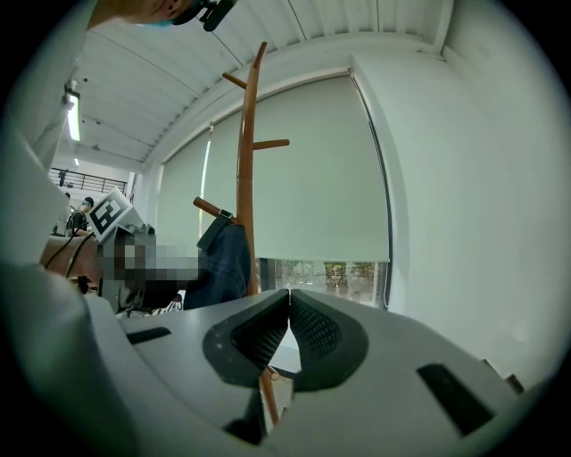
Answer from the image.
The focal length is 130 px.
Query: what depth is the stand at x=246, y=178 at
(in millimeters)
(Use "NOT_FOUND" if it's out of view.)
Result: 248 millimetres
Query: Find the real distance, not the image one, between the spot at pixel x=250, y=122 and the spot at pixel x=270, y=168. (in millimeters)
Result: 803 millimetres
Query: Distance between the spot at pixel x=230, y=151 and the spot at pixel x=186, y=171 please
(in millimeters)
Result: 939 millimetres
